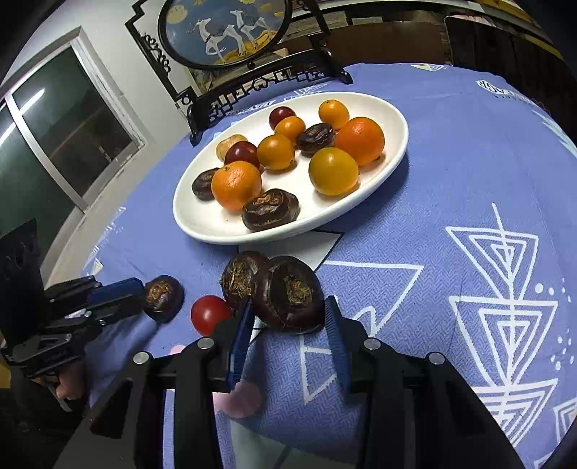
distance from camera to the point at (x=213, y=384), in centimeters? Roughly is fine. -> 6 centimetres
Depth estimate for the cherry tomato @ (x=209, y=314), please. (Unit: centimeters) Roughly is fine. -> 12 centimetres
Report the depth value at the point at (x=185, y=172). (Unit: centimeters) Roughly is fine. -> 25 centimetres
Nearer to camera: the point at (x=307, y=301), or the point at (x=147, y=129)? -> The point at (x=307, y=301)
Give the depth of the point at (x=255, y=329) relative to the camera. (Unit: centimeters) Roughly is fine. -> 13 centimetres
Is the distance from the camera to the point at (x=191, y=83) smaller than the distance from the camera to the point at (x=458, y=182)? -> No
